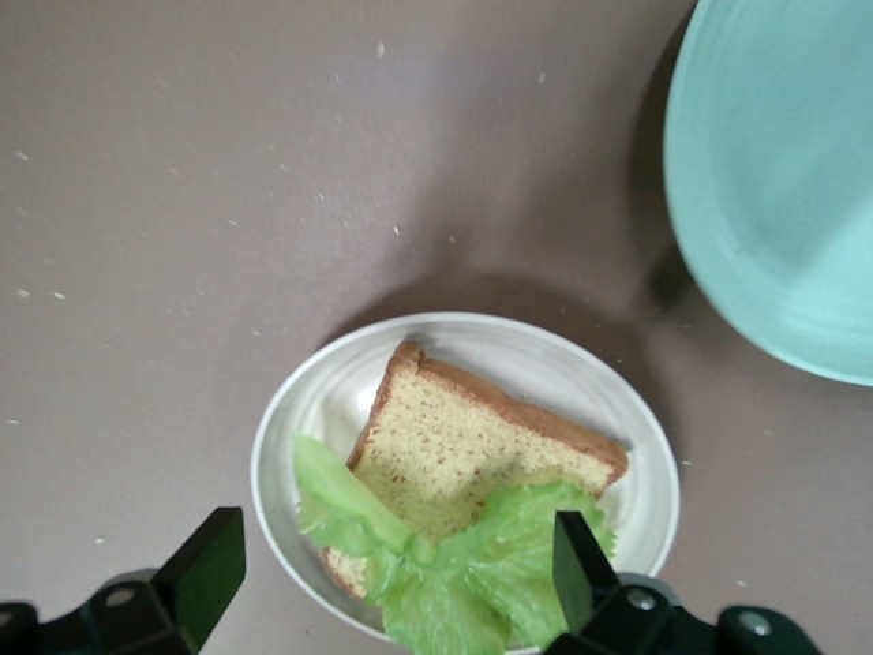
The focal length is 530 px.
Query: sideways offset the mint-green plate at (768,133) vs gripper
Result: Roughly 13.2 cm right for the mint-green plate.
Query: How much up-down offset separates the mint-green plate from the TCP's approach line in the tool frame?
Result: 12.8 cm up in the wrist view.
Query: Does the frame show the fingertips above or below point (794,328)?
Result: In the frame, the fingertips are below point (794,328).
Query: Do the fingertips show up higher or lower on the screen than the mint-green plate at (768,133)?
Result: The fingertips are lower in the image.
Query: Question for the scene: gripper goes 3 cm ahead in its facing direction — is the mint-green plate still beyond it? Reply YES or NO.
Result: YES
